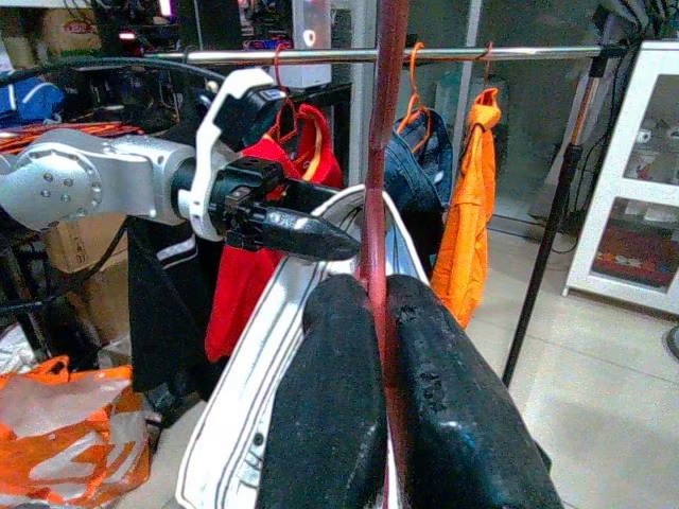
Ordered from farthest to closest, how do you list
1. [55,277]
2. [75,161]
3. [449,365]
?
[55,277] → [75,161] → [449,365]

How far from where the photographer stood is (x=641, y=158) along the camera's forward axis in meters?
1.247

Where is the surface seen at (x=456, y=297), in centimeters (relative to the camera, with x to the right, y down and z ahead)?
(20.3, 8.6, 73.3)

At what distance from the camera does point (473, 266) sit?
75.4 cm

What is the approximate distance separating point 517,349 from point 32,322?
3.930ft

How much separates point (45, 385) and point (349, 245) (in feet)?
3.011

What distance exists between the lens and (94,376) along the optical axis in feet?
2.914

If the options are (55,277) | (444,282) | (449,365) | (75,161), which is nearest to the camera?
(449,365)

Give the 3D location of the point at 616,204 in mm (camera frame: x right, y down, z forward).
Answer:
(863, -133, 1321)

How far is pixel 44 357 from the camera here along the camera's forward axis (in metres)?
1.070

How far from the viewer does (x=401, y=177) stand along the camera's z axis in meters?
0.735

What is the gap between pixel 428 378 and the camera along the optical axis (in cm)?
6.4

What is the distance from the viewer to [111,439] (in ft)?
2.813

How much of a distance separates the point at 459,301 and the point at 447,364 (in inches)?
27.50

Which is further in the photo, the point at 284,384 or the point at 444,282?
the point at 444,282

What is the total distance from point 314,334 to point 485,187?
2.498 feet

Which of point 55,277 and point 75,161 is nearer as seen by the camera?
point 75,161

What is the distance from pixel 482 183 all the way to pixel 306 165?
0.306 m

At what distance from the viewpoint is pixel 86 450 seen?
84.4cm

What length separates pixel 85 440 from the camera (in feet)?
2.744

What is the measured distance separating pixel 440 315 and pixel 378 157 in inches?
1.51

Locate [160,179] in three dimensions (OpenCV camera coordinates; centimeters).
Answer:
(-12.6, -4.8, 30.4)

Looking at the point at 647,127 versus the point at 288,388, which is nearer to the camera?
the point at 288,388
